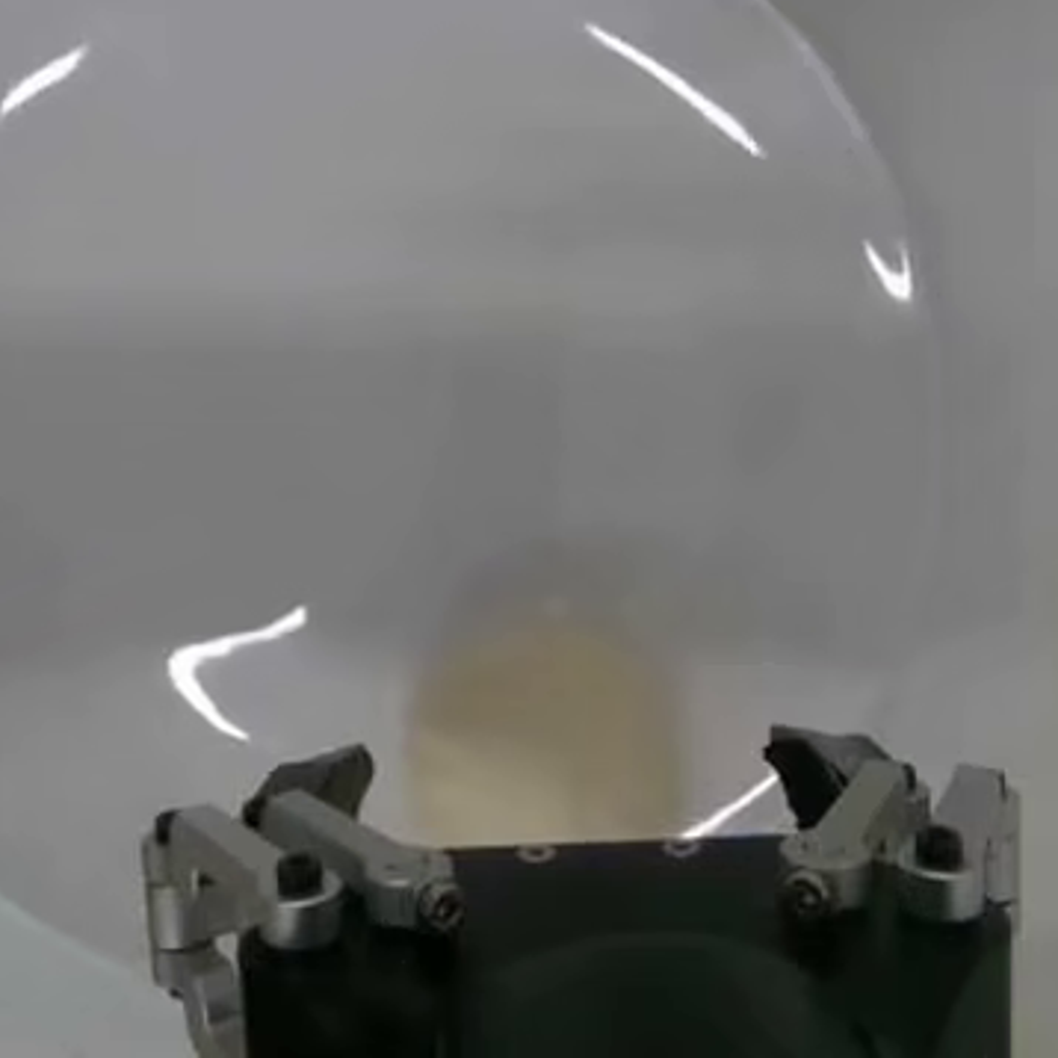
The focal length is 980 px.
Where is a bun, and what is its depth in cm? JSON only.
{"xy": [545, 710], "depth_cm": 28.5}
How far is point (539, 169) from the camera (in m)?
0.27
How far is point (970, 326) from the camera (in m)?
0.30
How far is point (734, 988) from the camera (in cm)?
12.8
